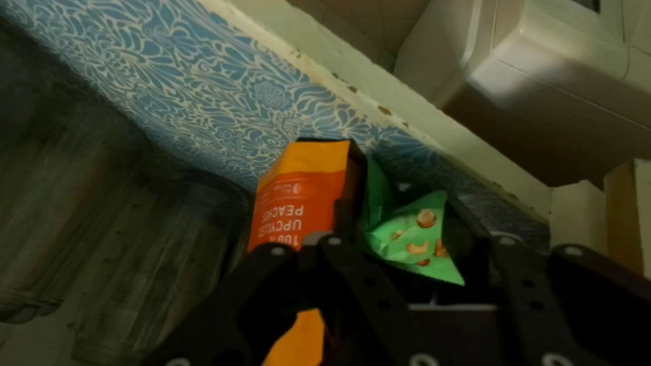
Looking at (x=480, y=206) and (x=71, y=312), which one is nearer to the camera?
(x=480, y=206)

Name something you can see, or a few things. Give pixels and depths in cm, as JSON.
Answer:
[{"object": "green packet", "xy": [414, 236], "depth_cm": 17.6}, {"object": "blue patterned shelf", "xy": [203, 82], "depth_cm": 18.3}]

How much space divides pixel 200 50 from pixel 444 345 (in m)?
0.15

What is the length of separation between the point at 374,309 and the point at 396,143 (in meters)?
0.11

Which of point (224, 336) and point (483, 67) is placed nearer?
point (224, 336)

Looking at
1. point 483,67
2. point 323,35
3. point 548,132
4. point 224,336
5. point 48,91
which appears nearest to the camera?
point 224,336

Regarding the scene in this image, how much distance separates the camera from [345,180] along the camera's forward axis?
185 millimetres

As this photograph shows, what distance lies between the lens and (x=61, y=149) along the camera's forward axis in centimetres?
22.9

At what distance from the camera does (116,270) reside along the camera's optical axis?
308 mm

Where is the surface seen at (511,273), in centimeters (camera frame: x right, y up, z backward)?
(5.0, -2.4, -10.1)

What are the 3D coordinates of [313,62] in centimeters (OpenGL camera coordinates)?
(-0.6, 5.0, -15.2)

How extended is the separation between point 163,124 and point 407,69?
12.84 inches

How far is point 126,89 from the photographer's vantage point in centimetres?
21.0

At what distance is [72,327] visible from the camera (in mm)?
289

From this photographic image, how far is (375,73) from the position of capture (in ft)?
0.55

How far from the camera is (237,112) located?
0.20m

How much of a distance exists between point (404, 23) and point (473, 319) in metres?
0.53

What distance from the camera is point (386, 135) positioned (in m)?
0.18
